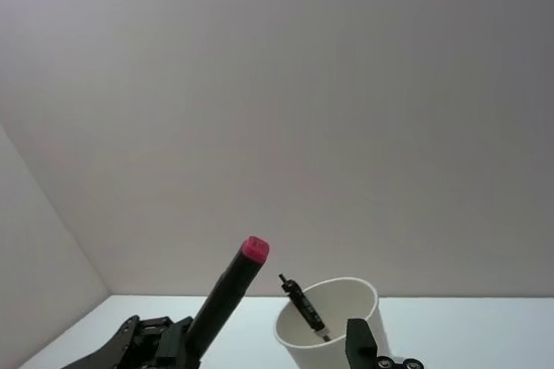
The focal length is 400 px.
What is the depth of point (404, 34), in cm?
32.1
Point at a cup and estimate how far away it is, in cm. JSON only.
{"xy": [336, 353], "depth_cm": 28.0}
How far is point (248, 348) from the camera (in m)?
0.530
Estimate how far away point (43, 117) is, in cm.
67.6
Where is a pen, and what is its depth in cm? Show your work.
Location: (228, 284)
Edge pixels: (212, 289), (237, 305)
Size in the image = sqrt((237 - 212)**2 + (305 - 289)**2) = 30 px
True size ~ 1.5 cm
Depth = focal length * true size / size in the image = 400 * 1.5 / 30 = 20.0 cm
